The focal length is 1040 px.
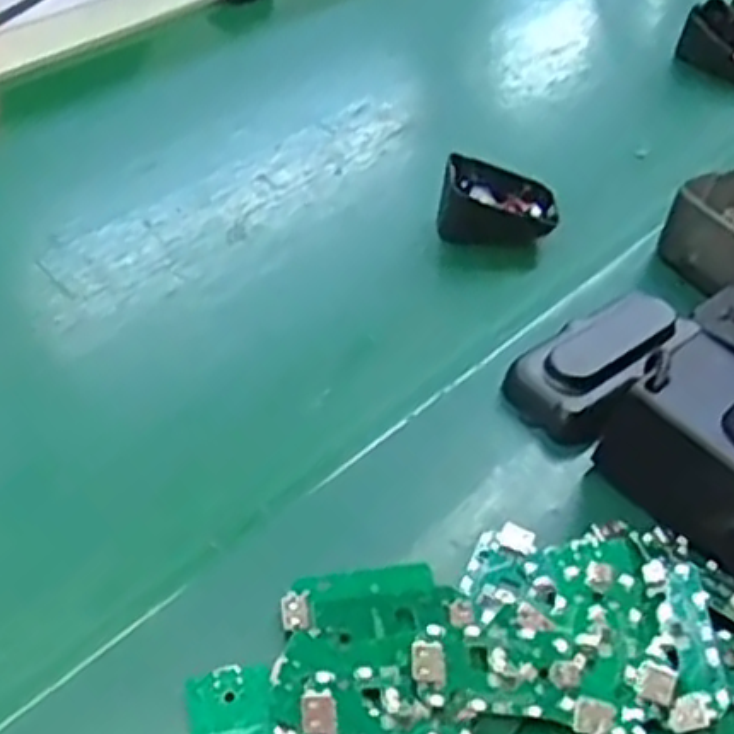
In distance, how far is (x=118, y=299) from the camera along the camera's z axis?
564 mm

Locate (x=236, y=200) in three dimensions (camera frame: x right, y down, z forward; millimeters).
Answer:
(-79, -101, 620)

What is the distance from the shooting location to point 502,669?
39.2 cm

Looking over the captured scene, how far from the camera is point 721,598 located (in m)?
0.44

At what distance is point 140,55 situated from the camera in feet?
2.62

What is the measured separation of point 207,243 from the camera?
0.59 metres

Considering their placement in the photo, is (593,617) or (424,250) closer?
(593,617)

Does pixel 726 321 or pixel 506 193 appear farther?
pixel 506 193

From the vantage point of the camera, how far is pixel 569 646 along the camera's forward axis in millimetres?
404

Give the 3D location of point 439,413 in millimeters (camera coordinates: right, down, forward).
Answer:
(35, 23, 519)

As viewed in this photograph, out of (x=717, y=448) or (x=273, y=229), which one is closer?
(x=717, y=448)

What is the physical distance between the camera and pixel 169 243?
588 mm

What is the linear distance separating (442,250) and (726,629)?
264mm

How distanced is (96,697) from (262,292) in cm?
25.1

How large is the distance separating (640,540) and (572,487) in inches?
1.65

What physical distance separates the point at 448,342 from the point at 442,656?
0.21 meters

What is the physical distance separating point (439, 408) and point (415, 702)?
6.85 inches

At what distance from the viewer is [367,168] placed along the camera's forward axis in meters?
0.66

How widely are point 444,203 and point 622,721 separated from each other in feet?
1.03

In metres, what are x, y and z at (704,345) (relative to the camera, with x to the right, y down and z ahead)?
(0.151, -0.010, 0.478)

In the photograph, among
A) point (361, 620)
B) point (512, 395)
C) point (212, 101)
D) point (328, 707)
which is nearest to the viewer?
point (328, 707)

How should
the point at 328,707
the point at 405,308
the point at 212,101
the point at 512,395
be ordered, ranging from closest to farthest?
the point at 328,707 → the point at 512,395 → the point at 405,308 → the point at 212,101

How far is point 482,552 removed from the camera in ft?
1.48
